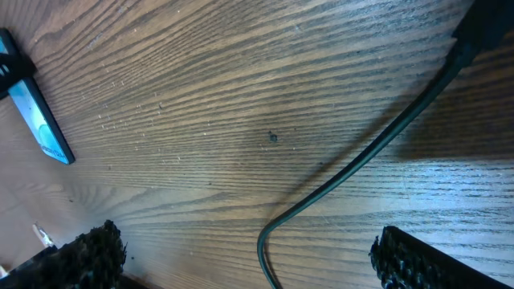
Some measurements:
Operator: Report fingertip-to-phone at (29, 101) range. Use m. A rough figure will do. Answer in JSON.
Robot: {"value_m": 0.33}
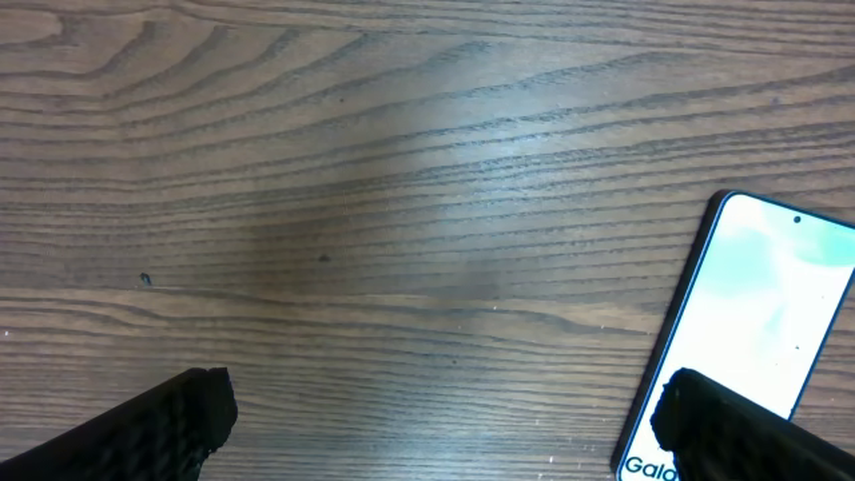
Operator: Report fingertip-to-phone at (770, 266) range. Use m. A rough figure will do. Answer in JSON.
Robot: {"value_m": 0.20}
